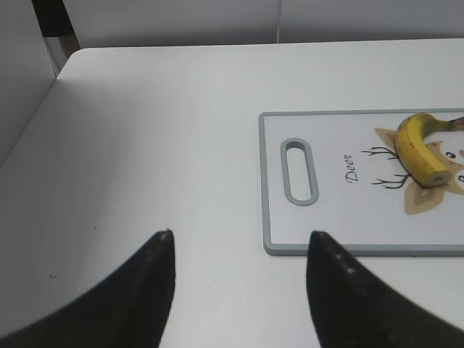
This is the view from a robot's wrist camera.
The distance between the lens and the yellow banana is 429 mm.
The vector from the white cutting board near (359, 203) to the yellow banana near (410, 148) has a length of 93 mm.
